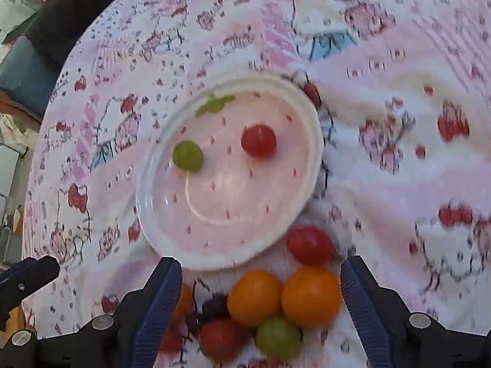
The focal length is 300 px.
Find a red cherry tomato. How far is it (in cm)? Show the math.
Pixel: (258, 140)
Edges: (240, 141), (277, 141)
Size in pixels = 277 - 240 = 37 px
Real size ≈ 3.3 cm
Depth = focal length · real size / size in pixels = 300 · 3.3 / 37 = 26.8 cm
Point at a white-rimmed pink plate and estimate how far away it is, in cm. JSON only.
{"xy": [155, 196], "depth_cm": 30.9}
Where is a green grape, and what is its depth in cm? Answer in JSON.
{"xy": [278, 336], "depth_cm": 18.1}
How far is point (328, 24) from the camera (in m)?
0.288
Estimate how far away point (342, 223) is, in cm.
21.5
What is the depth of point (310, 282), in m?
0.186
